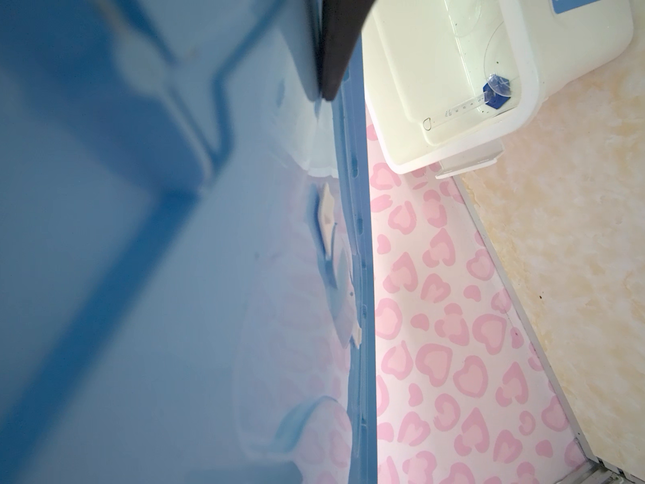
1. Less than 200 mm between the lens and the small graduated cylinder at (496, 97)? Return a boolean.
false
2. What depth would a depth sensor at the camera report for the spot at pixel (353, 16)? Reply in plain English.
The spot at pixel (353, 16) appears at a camera distance of 61 mm.
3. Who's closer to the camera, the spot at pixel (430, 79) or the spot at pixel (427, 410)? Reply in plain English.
Of the spot at pixel (430, 79) and the spot at pixel (427, 410), the lower depth value goes to the spot at pixel (430, 79).
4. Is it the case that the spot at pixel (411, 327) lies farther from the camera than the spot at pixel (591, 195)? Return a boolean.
true
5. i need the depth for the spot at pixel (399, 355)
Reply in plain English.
The camera is separated from the spot at pixel (399, 355) by 520 mm.
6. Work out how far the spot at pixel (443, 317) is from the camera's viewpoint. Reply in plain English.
The range from the camera to the spot at pixel (443, 317) is 545 mm.
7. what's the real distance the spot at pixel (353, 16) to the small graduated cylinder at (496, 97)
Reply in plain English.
The distance from the spot at pixel (353, 16) to the small graduated cylinder at (496, 97) is 464 mm.
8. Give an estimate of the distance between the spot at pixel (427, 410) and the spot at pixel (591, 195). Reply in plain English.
Taking depth into account, the spot at pixel (427, 410) and the spot at pixel (591, 195) are 407 mm apart.
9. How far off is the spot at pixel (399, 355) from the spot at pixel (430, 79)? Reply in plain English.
The distance of the spot at pixel (430, 79) from the spot at pixel (399, 355) is about 449 mm.
